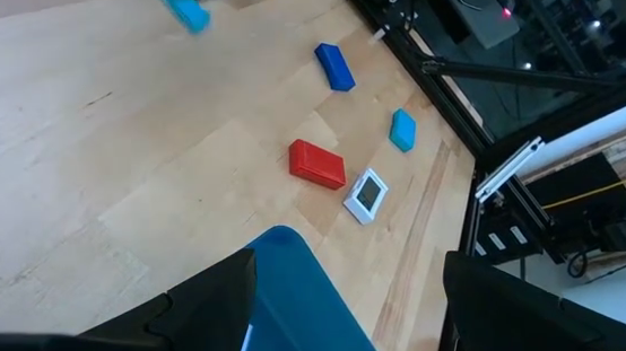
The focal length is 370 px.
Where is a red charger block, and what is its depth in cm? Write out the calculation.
Pixel: (315, 164)
Edges: (289, 154), (345, 175)
Span in the image = sqrt((345 - 289)^2 + (175 - 154)^2) = 60 px
Actual span ≈ 6.4 cm
Depth = focal length * actual span / span in the image = 370 * 6.4 / 60 = 39.5 cm
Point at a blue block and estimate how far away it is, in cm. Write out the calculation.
Pixel: (328, 51)
Edges: (324, 43), (345, 91)
Span in the image = sqrt((345 - 324)^2 + (91 - 43)^2) = 52 px
Actual span ≈ 6.8 cm
Depth = focal length * actual span / span in the image = 370 * 6.8 / 52 = 48.4 cm
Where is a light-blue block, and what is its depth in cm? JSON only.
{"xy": [403, 122], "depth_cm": 54.2}
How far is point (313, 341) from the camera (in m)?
0.275
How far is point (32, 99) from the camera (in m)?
0.235
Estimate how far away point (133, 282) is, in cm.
23.3
